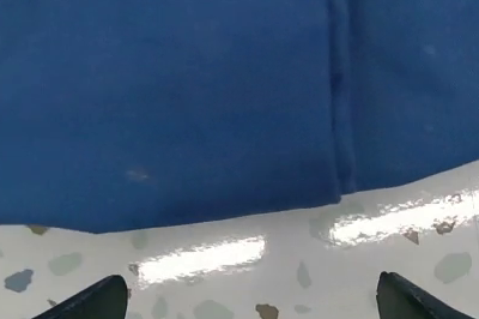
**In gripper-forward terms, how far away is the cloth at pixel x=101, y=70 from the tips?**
About 6.6 centimeters.

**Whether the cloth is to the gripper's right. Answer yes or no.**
No.

